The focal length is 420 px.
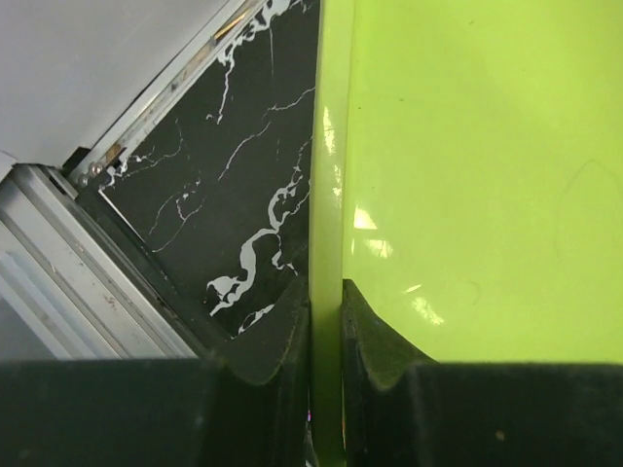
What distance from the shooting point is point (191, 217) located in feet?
1.00

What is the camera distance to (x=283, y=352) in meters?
0.08

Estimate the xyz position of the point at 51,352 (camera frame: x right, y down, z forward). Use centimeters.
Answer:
(-20.3, 9.3, 33.5)

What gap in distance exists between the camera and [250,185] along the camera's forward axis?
0.969 ft

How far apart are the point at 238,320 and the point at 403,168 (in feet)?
0.58

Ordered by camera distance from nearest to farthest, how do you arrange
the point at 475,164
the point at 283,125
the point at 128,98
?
the point at 475,164, the point at 283,125, the point at 128,98

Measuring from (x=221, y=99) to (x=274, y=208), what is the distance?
0.08 metres

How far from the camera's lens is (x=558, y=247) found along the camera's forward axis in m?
0.20

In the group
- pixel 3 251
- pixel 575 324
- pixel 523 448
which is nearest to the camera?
pixel 523 448

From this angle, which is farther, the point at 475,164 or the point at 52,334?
the point at 52,334

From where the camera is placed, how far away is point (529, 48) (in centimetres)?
18.9

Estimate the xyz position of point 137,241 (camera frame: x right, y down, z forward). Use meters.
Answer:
(-0.128, 0.006, 0.316)

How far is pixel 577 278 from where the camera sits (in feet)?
0.68

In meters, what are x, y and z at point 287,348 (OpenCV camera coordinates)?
(-0.005, 0.023, 0.085)

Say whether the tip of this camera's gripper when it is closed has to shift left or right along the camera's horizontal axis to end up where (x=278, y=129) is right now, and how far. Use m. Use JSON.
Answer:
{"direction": "left", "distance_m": 0.027}

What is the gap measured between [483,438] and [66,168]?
14.85 inches

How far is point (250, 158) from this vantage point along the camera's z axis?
29.4 centimetres

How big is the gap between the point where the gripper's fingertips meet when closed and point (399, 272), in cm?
5.8

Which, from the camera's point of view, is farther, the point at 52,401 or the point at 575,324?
the point at 575,324

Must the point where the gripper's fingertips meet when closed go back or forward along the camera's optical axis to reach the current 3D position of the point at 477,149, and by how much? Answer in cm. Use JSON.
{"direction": "forward", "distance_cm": 4.2}

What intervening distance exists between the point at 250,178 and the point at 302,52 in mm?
92

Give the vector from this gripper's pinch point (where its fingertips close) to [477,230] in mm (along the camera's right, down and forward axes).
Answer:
(74, -21, 45)

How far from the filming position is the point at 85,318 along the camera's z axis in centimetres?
32.8

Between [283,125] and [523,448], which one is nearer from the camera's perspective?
[523,448]

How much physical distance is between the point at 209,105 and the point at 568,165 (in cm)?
22.8

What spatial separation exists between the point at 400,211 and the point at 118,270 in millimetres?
232

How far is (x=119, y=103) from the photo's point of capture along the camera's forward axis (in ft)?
1.04
